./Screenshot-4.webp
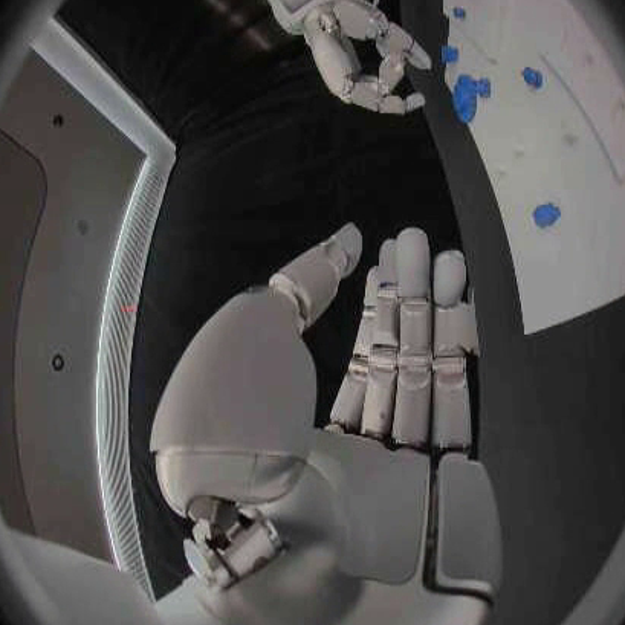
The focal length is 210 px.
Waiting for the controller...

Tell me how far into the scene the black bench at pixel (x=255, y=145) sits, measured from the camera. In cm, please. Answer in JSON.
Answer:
{"answer_cm": 105.3}
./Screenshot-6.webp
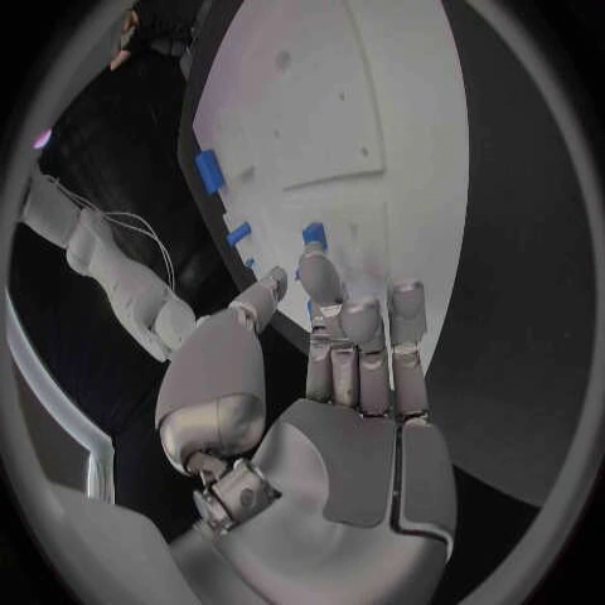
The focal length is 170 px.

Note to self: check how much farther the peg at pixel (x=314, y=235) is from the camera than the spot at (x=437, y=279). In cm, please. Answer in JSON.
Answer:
{"answer_cm": 3.5}
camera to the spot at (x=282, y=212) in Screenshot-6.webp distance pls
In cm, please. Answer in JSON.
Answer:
{"answer_cm": 18.0}
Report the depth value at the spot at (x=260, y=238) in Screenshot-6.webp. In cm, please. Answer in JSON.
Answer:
{"answer_cm": 24.5}
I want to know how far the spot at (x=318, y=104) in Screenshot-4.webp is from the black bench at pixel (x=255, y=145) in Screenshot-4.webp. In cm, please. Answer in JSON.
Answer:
{"answer_cm": 41.6}
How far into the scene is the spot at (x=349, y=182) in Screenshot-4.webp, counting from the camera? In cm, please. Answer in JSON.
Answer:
{"answer_cm": 79.9}
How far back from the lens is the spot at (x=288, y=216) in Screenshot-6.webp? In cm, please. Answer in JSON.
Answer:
{"answer_cm": 17.7}
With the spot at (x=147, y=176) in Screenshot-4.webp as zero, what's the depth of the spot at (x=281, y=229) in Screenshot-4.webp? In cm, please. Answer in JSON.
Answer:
{"answer_cm": -35.0}
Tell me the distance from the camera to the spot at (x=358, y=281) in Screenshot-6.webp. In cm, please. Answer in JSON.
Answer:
{"answer_cm": 15.6}
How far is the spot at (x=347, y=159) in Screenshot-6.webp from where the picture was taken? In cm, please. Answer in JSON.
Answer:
{"answer_cm": 9.4}
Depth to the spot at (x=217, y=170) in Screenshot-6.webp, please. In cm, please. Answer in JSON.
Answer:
{"answer_cm": 22.2}
